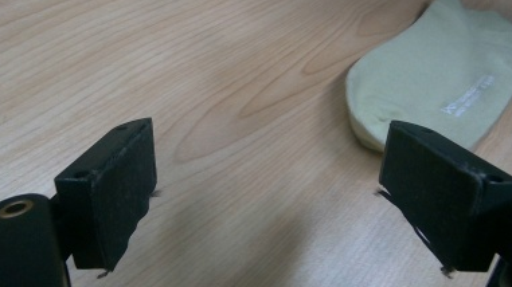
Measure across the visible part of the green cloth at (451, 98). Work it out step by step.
Real size ≈ 8.1 cm
Edges: (398, 35), (482, 135)
Apparent size = √((482 − 398)² + (135 − 35)²) = 131 px
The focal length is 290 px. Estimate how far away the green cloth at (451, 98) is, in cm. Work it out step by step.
Distance from the camera = focal length × real size / apparent size = 290 × 8.1 / 131 = 17.9 cm
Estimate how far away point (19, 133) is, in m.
0.125
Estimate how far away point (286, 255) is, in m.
0.115
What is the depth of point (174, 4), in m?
0.182
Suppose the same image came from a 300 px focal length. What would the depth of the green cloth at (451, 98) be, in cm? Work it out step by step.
Distance from the camera = focal length × real size / apparent size = 300 × 8.1 / 131 = 18.5 cm
